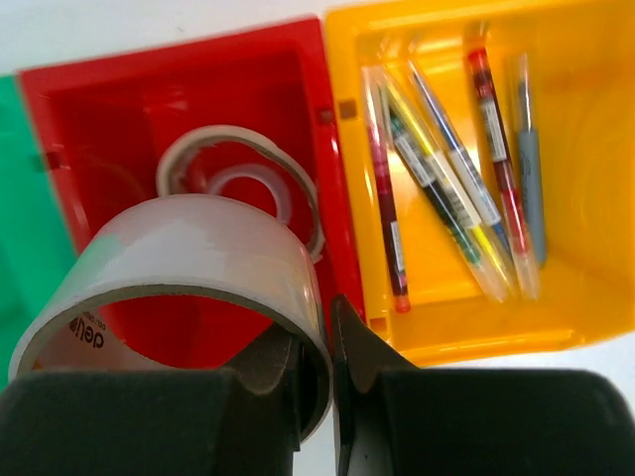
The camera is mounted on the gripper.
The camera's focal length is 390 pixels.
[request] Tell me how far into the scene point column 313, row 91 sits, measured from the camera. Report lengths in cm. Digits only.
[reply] 14.3
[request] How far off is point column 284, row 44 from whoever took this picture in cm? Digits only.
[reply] 14.0
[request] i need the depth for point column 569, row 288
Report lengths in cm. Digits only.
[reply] 20.5
